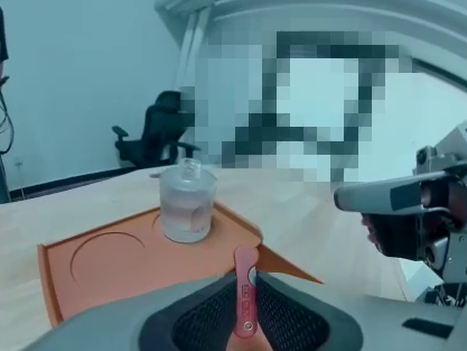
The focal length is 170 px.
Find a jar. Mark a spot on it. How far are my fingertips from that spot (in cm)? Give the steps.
Where the fingertips would meet: at (250, 267), depth: about 11.0 cm
Jar: at (187, 201), depth: about 17.1 cm
Ahead = object depth - fingertip depth = 17.1 - 11.0 = 6.1 cm
Right of the fingertips: about -6.1 cm
Down from the fingertips: about -4.2 cm
Distance = sqrt(ahead^2 + right^2 + down^2) = sqrt(6.1^2 + (-6.1)^2 + (-4.2)^2) = 9.6 cm
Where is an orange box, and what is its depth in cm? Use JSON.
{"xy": [101, 268], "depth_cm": 13.4}
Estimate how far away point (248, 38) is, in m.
1.231
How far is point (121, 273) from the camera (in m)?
0.139
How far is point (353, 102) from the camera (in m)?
1.112
